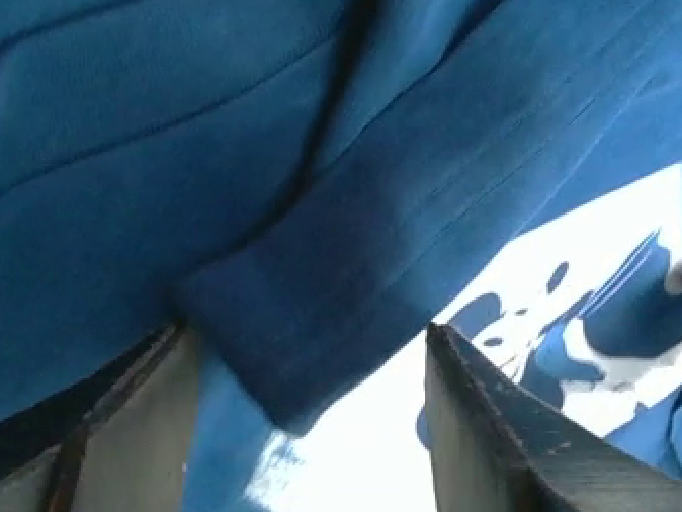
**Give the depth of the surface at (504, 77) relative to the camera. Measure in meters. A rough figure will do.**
about 0.14 meters

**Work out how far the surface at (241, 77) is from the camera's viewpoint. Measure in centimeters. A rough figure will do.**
about 13 centimeters

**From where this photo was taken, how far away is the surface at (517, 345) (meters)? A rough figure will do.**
about 0.26 meters

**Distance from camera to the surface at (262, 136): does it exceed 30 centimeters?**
no

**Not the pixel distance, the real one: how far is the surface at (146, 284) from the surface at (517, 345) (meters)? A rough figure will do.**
about 0.16 meters

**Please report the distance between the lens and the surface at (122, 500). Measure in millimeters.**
about 98 millimeters

